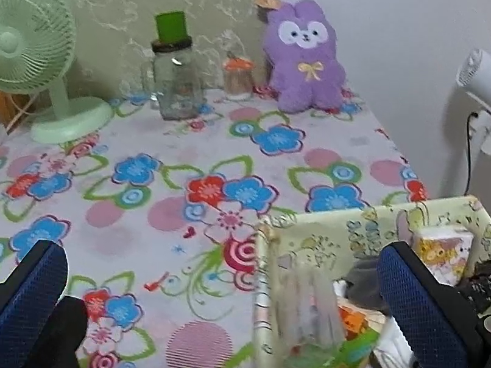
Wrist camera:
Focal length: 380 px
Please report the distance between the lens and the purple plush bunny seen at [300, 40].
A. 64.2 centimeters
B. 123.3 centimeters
A. 64.2 centimeters
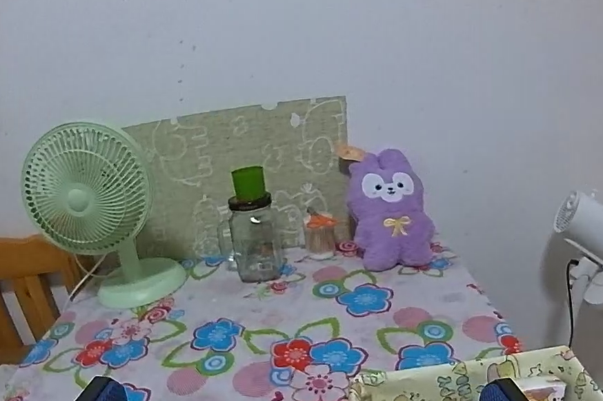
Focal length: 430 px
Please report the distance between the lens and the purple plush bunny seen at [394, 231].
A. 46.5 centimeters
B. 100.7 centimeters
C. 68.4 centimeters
C. 68.4 centimeters
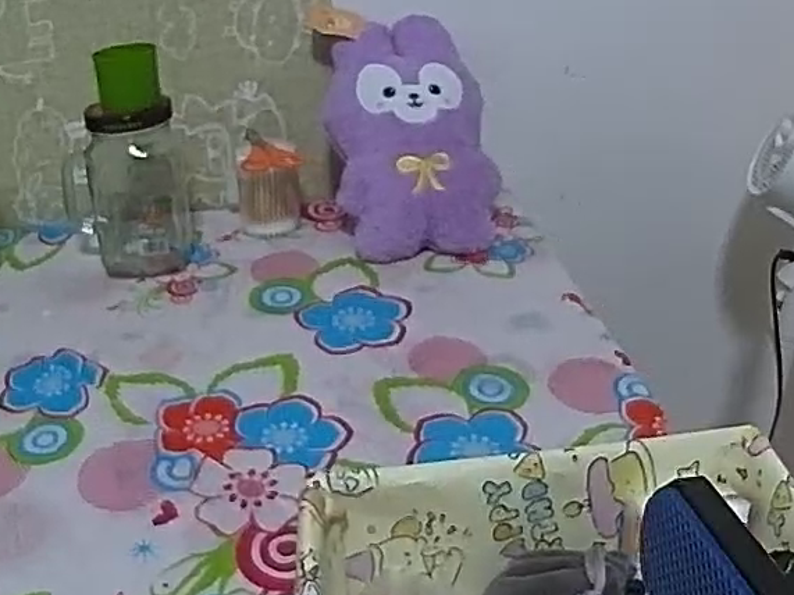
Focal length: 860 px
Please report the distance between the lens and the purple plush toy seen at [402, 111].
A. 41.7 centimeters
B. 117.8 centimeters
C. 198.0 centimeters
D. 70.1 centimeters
D. 70.1 centimeters
